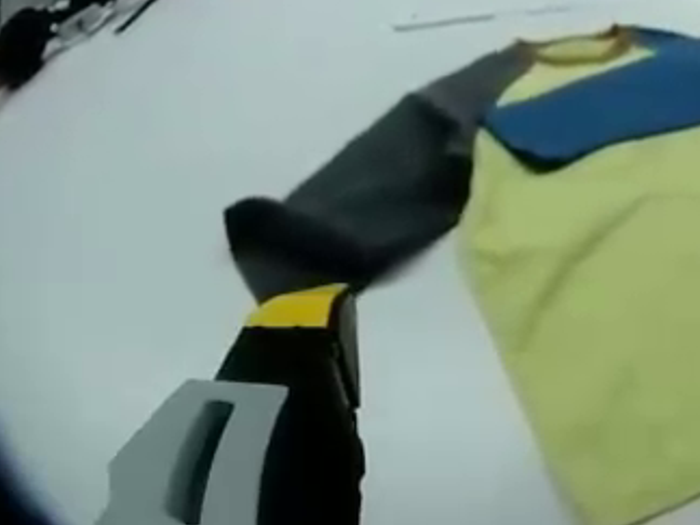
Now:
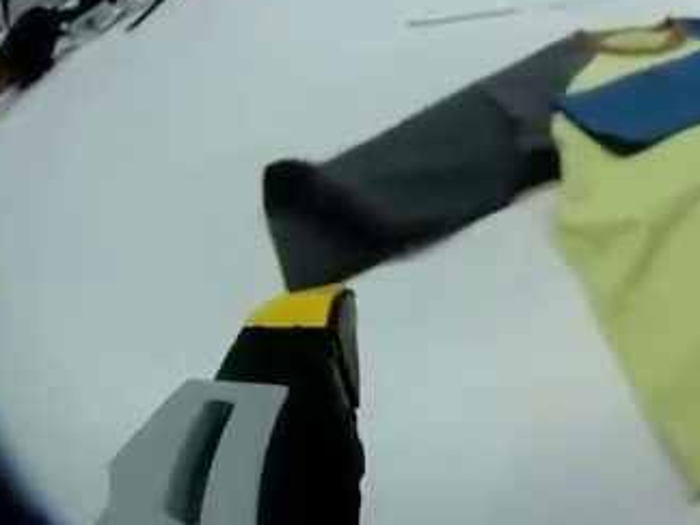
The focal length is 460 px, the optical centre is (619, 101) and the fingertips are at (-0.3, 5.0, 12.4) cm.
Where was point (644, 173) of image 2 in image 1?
[560, 193]
